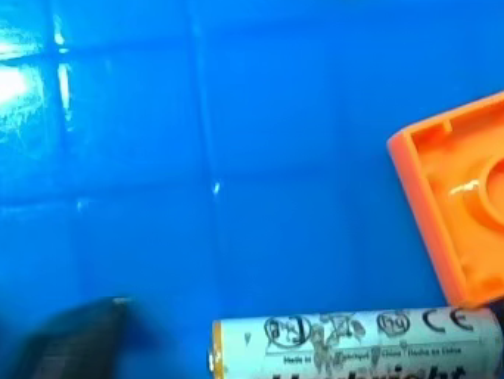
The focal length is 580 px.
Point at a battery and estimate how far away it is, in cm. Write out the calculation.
Location: (291, 357)
Edges: (209, 361), (502, 346)
Apparent size = sqrt((502 - 209)^2 + (361 - 346)^2) = 293 px
True size: about 4.9 cm
Depth = focal length * true size / apparent size = 580 * 4.9 / 293 = 9.7 cm
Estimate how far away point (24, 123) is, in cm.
10.6
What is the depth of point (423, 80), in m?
0.106
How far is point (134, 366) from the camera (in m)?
0.106
